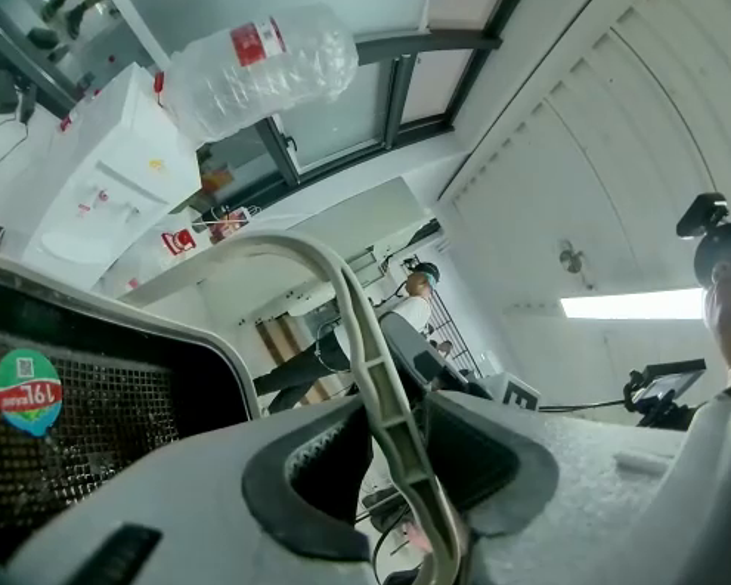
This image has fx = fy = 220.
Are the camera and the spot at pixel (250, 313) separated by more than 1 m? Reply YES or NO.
YES

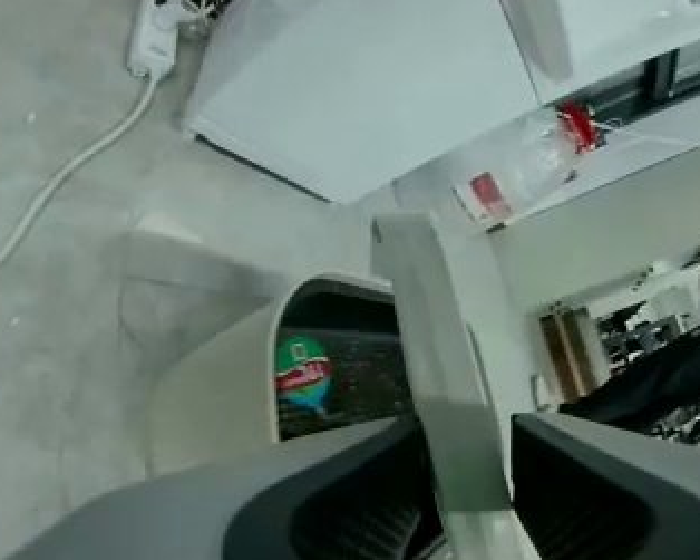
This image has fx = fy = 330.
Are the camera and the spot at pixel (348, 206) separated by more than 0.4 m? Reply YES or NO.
YES

